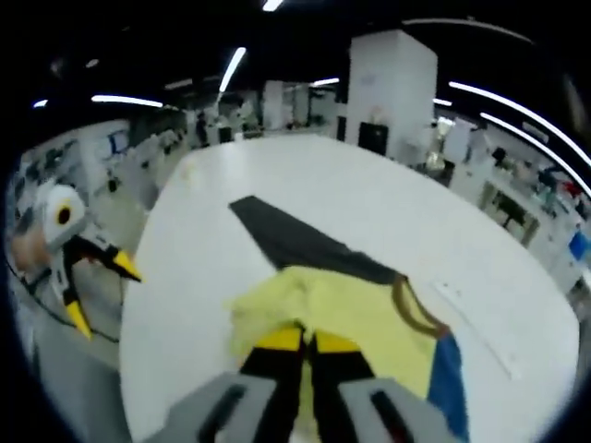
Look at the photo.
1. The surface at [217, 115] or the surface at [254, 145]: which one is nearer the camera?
the surface at [254, 145]
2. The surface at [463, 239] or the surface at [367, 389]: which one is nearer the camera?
the surface at [367, 389]
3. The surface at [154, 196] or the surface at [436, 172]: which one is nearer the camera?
the surface at [154, 196]
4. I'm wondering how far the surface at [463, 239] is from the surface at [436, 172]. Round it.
roughly 264 cm
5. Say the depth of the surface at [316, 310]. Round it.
roughly 25 cm
